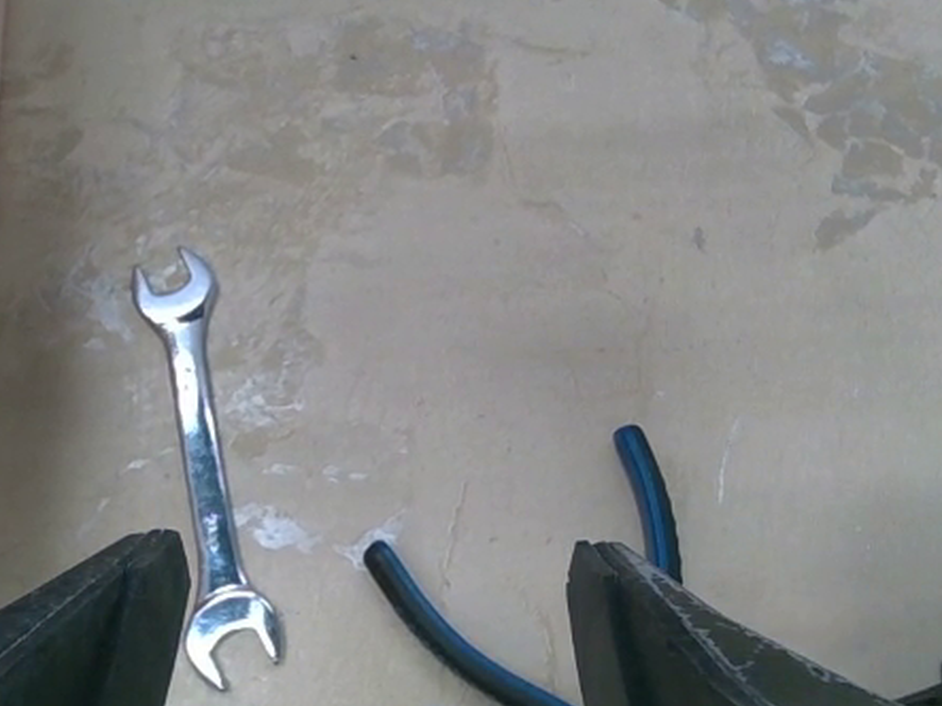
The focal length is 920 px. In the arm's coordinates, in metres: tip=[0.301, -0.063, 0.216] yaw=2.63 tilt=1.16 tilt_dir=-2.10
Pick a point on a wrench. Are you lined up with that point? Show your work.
Wrench: pixel (232, 609)
Where the gripper would land, going straight down: (372, 642)
Gap right in the image: about -0.053 m
Gap up in the image: about 0.012 m
Image right, in the arm's axes = (cos(yaw), sin(yaw)) = (cos(2.63), sin(2.63)) = (-0.872, 0.490)
Image up, in the arm's axes = (-sin(yaw), cos(yaw)) = (-0.490, -0.872)
Move = gap right * image right + gap up * image up = -0.053 * (-0.872, 0.490) + 0.012 * (-0.490, -0.872) = (0.040, -0.036) m
Goal = tip + move = (0.301, -0.063) + (0.040, -0.036) = (0.341, -0.099) m
Length of the move = sqrt(0.040^2 + (-0.036)^2) = 0.054 m
Lined up (within 0.02 m)? 0.054 >= 0.02, so no
